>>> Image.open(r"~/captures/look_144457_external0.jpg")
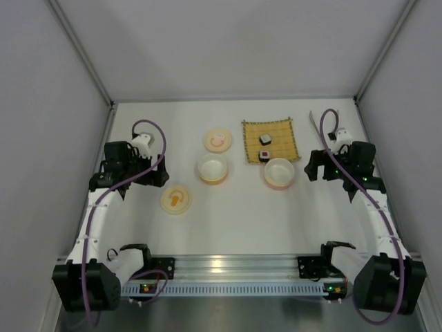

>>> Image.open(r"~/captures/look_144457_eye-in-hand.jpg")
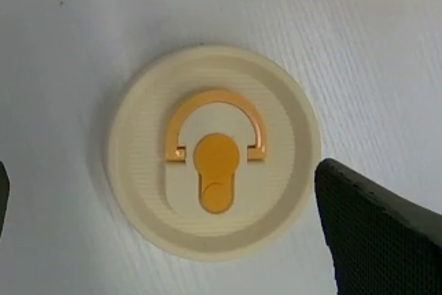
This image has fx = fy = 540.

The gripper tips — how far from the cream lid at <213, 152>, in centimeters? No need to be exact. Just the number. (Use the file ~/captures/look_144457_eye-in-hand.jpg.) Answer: 13
